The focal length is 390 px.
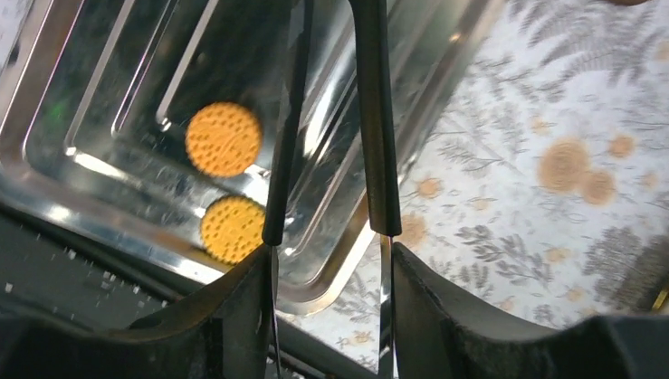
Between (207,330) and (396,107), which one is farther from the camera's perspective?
(396,107)

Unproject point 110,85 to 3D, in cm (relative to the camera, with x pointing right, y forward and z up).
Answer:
(-14.5, 25.3, 6.7)

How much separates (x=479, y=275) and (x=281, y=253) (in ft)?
0.554

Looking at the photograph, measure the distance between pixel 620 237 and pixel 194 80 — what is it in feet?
1.241

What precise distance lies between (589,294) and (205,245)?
340 mm

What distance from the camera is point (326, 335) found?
0.317 m

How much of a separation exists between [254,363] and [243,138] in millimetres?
185

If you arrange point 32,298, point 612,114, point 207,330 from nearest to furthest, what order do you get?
point 207,330, point 32,298, point 612,114

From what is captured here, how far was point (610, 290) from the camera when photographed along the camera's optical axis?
35.6cm

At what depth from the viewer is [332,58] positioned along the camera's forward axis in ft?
0.897

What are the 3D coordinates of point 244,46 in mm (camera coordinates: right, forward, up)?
(-60, 262, 95)

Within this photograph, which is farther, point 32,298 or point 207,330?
point 32,298

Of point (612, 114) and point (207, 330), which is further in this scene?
point (612, 114)

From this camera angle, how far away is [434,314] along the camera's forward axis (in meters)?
0.079

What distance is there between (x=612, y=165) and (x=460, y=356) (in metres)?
0.349

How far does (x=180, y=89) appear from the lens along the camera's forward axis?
26.1 centimetres

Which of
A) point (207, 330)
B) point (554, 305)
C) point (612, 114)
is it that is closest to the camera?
point (207, 330)

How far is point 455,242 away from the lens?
32.0cm

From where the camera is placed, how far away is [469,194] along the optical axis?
313 mm

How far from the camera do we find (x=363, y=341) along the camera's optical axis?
324 millimetres

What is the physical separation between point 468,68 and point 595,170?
5.74 inches

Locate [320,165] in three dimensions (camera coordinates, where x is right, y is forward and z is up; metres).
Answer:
(-0.010, 0.287, 0.018)

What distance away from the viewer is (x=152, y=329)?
0.222 ft
